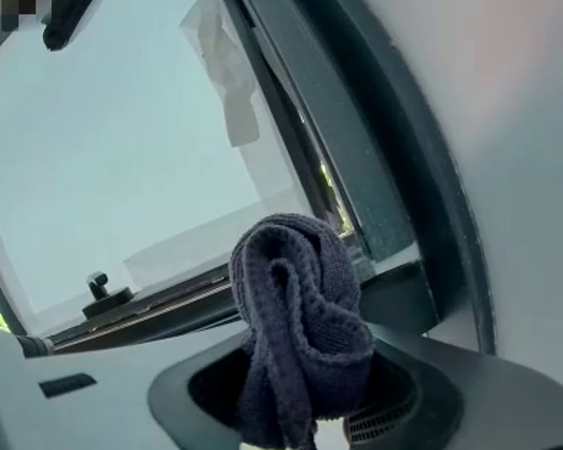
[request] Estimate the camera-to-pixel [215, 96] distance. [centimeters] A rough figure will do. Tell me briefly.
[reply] The distance from the camera to pixel [215, 96] is 29 cm.
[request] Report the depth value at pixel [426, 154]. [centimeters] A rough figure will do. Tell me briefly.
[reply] From the viewpoint of this photo, pixel [426, 154] is 10 cm away.
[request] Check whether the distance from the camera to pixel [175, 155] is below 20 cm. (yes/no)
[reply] No.
